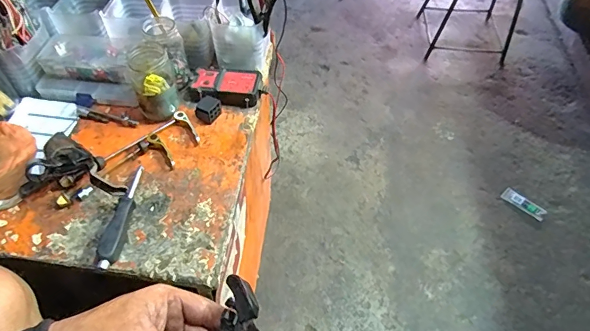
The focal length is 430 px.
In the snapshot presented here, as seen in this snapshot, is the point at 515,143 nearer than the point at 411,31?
Yes

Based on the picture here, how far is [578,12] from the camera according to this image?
1434 mm

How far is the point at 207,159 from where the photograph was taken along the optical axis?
0.586 m

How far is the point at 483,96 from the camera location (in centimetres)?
138.8

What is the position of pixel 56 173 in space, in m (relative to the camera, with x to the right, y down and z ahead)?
(-0.310, 0.010, 0.526)

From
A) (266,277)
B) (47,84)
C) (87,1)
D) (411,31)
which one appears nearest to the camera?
(47,84)

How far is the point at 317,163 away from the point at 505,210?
1.584ft

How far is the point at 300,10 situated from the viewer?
162.9 cm

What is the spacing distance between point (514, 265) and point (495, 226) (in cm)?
10.0

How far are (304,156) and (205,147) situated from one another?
625 millimetres

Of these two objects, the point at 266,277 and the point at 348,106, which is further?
the point at 348,106

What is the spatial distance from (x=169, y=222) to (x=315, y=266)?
1.794ft

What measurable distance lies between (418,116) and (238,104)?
81.1 cm

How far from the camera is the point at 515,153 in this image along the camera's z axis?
1238 mm

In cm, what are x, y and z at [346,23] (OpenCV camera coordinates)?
(19.0, -54.6, 161.8)

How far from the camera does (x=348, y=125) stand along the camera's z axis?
1292 mm

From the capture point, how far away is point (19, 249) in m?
0.492

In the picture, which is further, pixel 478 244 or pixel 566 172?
pixel 566 172

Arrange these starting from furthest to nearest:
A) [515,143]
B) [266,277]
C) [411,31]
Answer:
[411,31] > [515,143] > [266,277]

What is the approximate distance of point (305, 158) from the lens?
1.203 metres

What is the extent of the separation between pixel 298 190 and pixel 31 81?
68.4 cm

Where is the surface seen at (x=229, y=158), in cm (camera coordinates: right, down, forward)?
(-9.4, -1.0, 58.6)

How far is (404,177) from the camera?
45.94 inches
